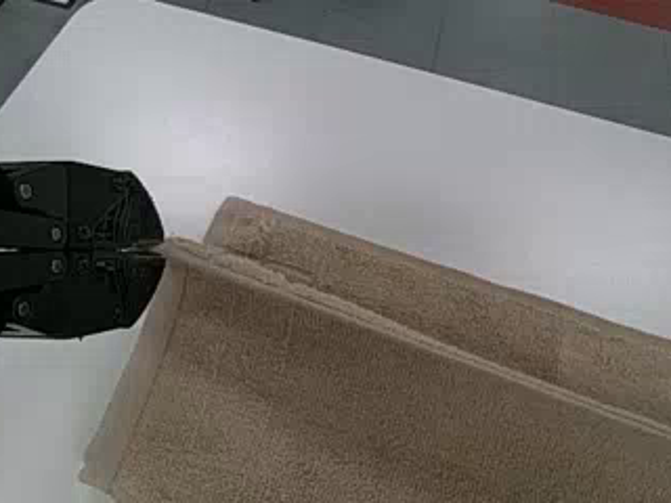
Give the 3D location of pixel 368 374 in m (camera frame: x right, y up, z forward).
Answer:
(0.017, -0.067, 0.248)

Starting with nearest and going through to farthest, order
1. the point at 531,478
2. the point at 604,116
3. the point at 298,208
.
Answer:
the point at 531,478 < the point at 298,208 < the point at 604,116

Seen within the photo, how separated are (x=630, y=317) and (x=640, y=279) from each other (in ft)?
0.10

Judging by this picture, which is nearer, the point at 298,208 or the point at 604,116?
the point at 298,208

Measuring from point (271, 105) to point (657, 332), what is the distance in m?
0.29

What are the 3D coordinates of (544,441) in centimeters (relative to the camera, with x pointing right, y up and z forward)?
(11.0, -10.1, 24.5)

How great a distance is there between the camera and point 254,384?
0.789 ft

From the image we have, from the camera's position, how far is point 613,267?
0.995 feet

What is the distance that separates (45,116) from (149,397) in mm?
209

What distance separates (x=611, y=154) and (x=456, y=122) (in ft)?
0.39

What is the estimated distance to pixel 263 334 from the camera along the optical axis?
249 millimetres

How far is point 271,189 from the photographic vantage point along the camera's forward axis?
11.67 inches

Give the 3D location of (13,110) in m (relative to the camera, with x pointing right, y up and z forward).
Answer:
(-0.220, 0.097, 0.298)

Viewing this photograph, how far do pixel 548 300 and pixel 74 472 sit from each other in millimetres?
277

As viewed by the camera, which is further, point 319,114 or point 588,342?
point 319,114

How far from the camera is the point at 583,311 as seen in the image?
28.7 centimetres

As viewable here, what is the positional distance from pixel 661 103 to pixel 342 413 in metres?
1.87

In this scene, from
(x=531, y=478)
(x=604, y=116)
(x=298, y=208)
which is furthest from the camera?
(x=604, y=116)

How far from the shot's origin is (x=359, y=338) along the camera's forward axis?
0.25 meters

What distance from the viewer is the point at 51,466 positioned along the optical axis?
0.21 m

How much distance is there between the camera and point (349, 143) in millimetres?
321

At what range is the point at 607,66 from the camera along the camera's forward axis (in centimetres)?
166.3

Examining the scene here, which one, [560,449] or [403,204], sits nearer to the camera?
[560,449]
